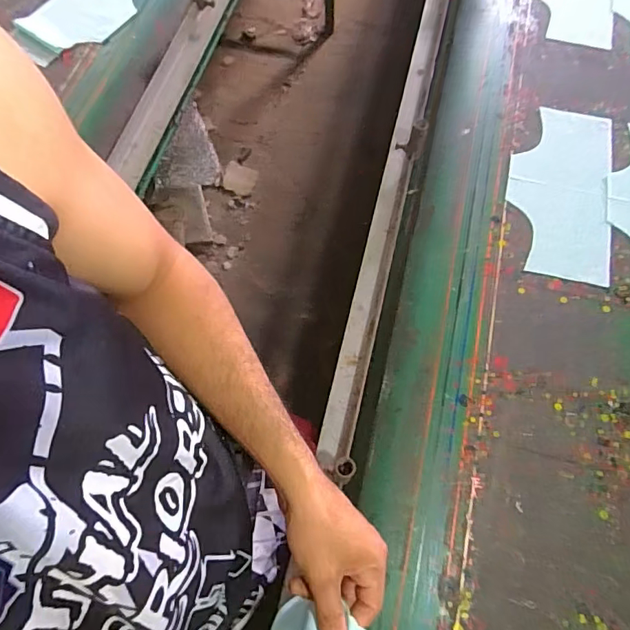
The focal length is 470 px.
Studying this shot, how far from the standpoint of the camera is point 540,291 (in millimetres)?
649

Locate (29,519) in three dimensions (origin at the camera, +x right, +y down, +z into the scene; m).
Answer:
(-0.122, 0.088, 0.202)

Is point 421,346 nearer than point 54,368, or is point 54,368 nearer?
point 54,368

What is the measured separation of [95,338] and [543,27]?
3.238 feet

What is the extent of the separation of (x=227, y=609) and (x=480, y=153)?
0.699 meters

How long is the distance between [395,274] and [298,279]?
955 millimetres

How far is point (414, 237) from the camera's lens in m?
0.695

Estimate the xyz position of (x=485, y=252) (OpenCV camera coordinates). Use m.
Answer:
(0.246, -0.090, 0.677)

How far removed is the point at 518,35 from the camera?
85.3cm

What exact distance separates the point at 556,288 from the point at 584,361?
10.7 centimetres

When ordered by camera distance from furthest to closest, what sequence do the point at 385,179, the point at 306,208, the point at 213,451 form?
the point at 306,208
the point at 385,179
the point at 213,451

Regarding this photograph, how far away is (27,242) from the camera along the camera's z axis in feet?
0.684

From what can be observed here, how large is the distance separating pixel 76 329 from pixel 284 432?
8.78 inches

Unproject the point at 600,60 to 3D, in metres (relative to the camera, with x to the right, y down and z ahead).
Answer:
(0.504, -0.449, 0.830)

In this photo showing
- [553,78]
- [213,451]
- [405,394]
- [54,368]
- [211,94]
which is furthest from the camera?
[211,94]

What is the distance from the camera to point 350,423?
1.913 feet

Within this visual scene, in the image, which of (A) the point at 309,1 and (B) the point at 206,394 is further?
(A) the point at 309,1

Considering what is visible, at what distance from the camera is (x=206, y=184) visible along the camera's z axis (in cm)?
175.6

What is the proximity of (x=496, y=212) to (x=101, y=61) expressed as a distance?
27.85 inches

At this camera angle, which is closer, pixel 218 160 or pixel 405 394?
pixel 405 394

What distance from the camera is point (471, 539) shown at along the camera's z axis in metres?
0.524

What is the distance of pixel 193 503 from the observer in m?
0.351

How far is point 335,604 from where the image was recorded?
0.381m
